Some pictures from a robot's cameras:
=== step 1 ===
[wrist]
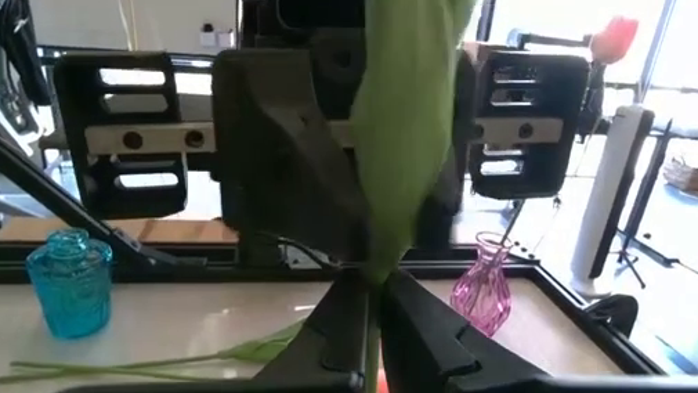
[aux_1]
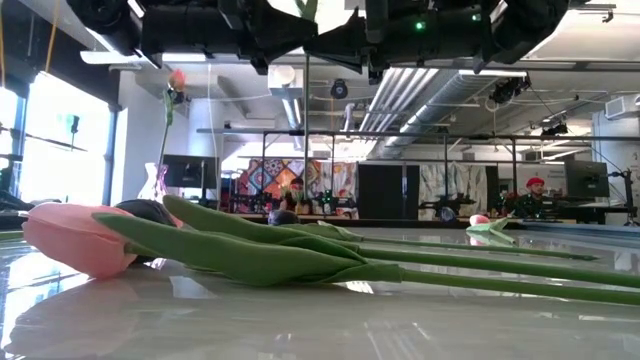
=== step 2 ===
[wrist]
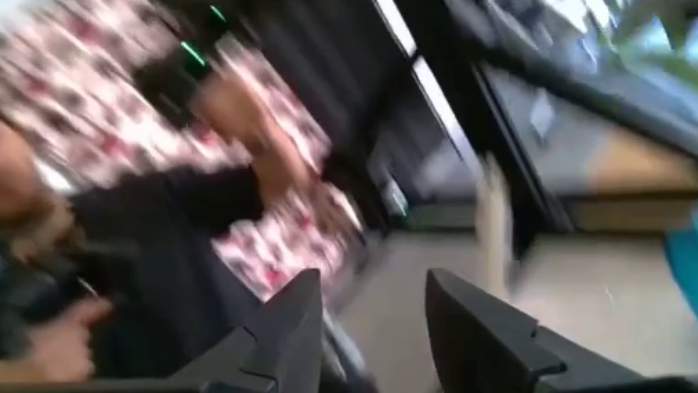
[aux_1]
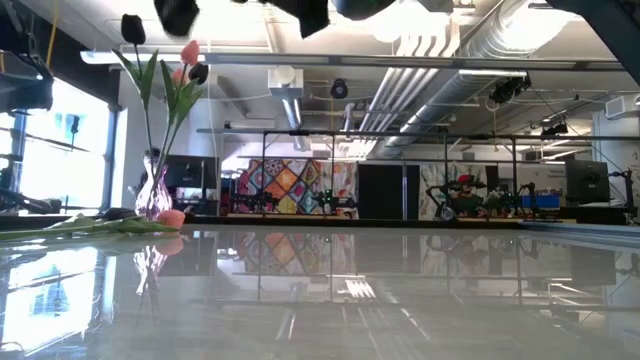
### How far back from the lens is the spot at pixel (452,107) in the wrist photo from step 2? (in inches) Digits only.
16.1

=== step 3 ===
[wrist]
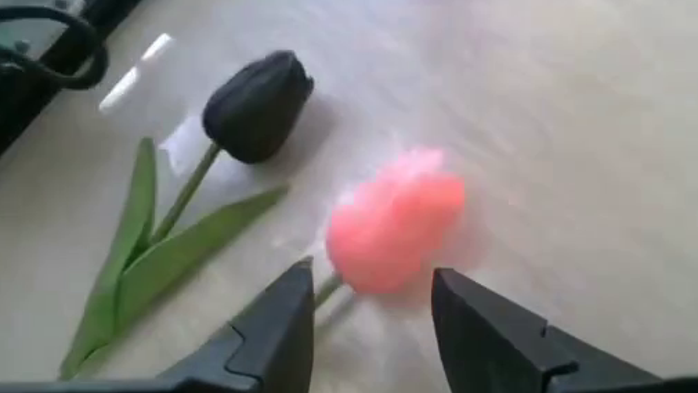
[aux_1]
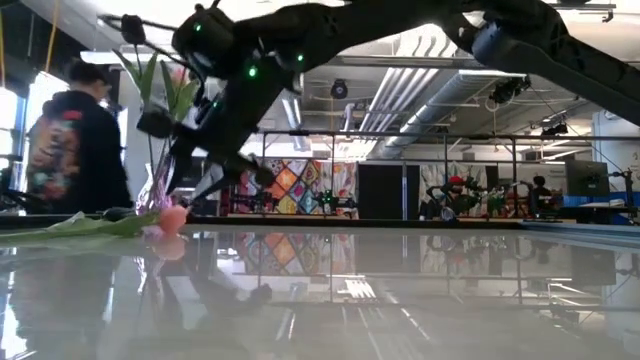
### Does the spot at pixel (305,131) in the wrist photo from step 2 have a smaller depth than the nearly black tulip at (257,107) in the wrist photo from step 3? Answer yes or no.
no

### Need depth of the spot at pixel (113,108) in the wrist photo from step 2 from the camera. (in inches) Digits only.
75.6

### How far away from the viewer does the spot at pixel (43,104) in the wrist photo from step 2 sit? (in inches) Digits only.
71.4

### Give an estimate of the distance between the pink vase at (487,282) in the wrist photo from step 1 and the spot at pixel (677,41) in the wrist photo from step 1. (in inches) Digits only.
172.0

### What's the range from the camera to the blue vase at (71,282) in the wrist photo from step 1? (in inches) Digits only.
15.6

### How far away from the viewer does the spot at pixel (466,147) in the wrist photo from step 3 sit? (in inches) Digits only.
6.4

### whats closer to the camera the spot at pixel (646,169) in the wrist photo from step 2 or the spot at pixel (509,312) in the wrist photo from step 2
spot at pixel (509,312) in the wrist photo from step 2

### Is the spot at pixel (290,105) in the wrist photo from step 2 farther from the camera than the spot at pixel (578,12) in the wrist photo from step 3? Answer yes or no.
yes

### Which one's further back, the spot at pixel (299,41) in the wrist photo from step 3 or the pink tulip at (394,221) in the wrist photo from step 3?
spot at pixel (299,41) in the wrist photo from step 3

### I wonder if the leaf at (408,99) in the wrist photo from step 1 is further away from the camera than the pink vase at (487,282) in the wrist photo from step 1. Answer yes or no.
no

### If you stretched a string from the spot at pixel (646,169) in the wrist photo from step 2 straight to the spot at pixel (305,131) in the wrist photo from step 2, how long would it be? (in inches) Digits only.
76.2

